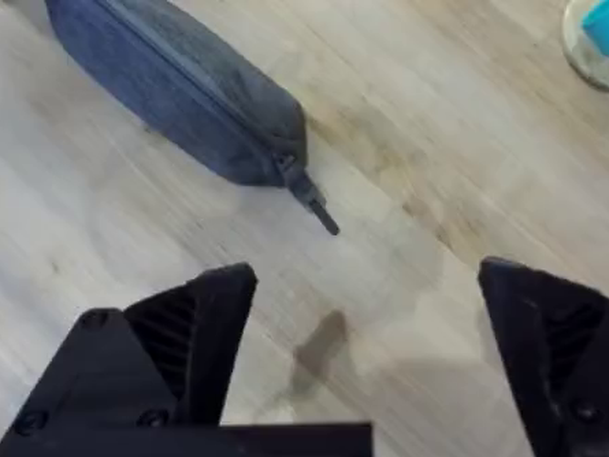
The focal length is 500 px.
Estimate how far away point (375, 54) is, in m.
0.409
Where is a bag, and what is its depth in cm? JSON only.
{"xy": [171, 70], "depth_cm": 31.1}
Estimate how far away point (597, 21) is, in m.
0.336
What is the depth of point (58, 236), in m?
0.381
